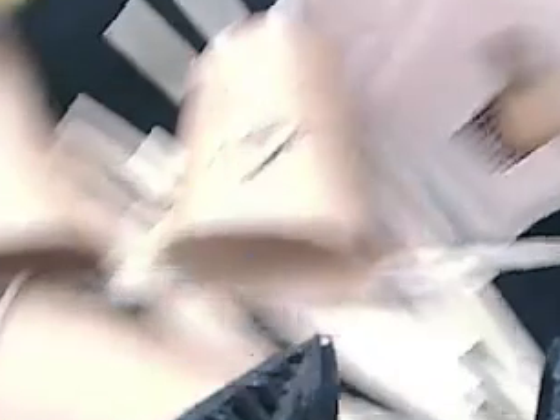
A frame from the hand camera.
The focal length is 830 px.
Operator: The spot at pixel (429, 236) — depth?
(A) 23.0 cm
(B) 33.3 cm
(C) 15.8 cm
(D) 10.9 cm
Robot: (B)
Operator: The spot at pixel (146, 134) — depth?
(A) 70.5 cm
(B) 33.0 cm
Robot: (B)
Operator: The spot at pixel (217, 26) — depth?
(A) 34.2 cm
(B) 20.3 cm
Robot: (A)
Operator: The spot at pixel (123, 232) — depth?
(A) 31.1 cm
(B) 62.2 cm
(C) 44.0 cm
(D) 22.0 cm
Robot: (A)
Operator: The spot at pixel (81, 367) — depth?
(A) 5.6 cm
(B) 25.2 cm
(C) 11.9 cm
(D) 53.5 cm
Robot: (B)
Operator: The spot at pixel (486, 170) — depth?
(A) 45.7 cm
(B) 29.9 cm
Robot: (B)
